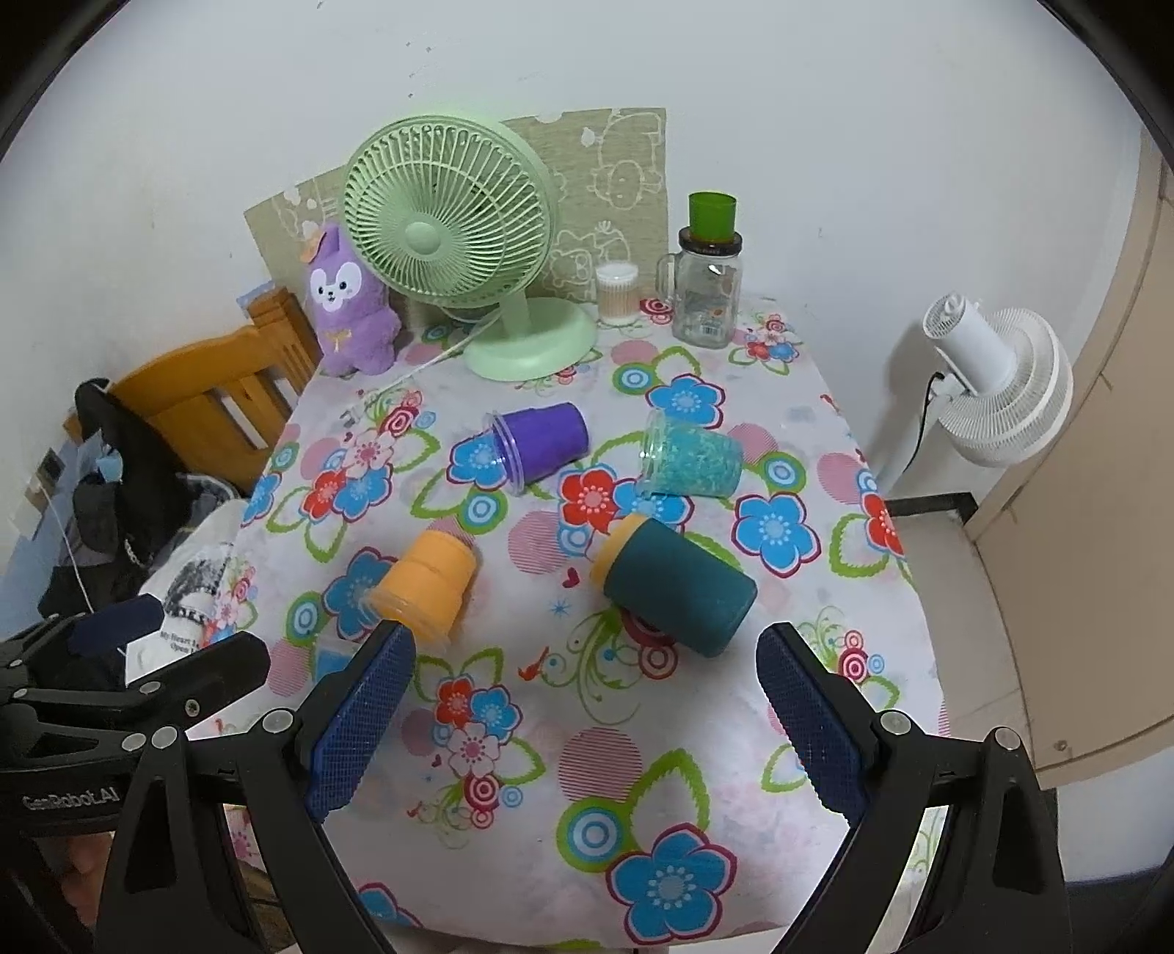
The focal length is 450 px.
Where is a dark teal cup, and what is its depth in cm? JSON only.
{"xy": [680, 583], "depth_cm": 29.5}
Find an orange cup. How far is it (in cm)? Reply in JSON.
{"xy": [426, 580], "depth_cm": 30.7}
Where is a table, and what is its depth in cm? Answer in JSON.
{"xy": [732, 865], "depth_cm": 21.8}
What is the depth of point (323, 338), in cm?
52.6
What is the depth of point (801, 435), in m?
0.426
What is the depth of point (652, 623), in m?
0.308
